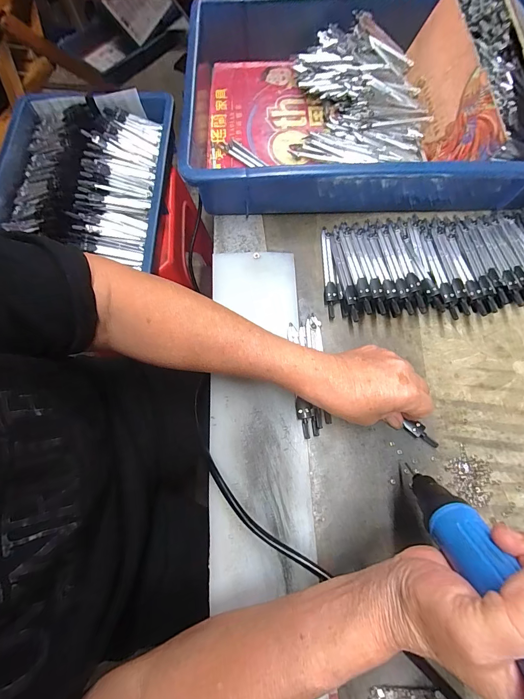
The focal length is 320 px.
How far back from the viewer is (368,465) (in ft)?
1.020

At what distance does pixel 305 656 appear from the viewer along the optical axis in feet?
0.631

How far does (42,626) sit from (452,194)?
20.88 inches

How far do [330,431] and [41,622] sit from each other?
250 millimetres

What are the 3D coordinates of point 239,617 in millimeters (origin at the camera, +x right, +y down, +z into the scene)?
(-16, 193, 233)

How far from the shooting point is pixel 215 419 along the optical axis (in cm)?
31.6

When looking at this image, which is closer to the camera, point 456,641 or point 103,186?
point 456,641

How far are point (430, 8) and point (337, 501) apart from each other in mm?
587

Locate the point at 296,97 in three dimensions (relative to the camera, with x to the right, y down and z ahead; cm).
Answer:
(4.7, -34.0, 43.6)

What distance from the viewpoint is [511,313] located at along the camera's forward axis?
351 millimetres

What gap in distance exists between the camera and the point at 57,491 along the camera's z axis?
0.697 ft

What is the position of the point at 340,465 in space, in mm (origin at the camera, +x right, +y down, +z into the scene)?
(76, 111, 311)

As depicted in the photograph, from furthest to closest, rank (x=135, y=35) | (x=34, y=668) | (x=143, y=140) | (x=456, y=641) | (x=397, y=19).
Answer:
(x=135, y=35), (x=143, y=140), (x=397, y=19), (x=34, y=668), (x=456, y=641)

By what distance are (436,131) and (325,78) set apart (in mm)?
155

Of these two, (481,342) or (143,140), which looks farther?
(143,140)

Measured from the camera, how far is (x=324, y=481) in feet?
1.005

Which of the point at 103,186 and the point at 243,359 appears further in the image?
the point at 103,186

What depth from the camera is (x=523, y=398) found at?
32.6 cm

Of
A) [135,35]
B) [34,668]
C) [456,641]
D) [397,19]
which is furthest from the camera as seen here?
[135,35]

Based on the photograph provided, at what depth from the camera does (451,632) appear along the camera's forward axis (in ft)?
0.489

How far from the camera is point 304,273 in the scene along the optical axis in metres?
0.372

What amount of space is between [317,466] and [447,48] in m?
0.495

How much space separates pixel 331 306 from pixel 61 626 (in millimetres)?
336
